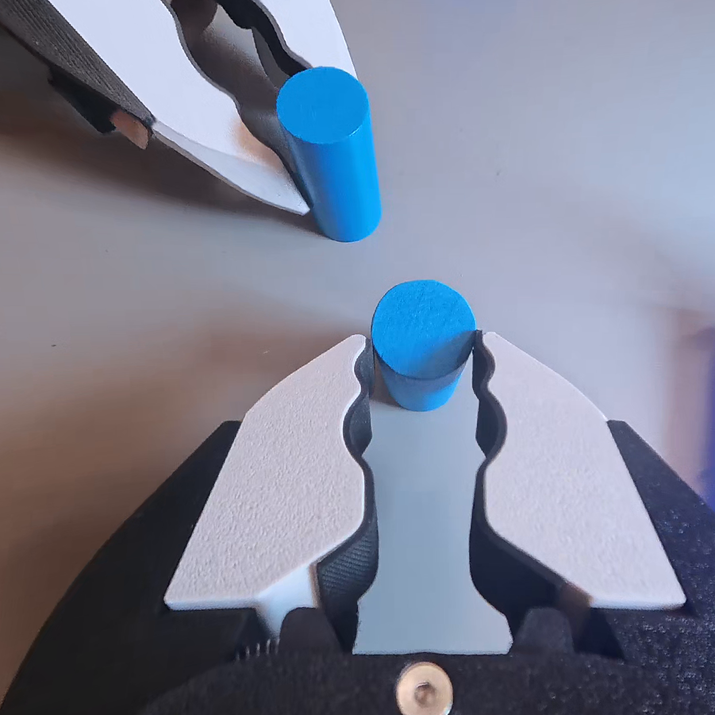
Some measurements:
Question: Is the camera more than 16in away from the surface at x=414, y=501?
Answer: No.

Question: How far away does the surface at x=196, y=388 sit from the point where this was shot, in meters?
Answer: 0.195m.

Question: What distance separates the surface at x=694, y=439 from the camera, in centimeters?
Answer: 16.6cm.

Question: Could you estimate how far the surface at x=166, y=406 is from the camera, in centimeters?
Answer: 19.5cm.

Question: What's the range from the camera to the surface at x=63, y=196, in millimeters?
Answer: 226mm.

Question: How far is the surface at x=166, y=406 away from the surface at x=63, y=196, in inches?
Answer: 4.2in.

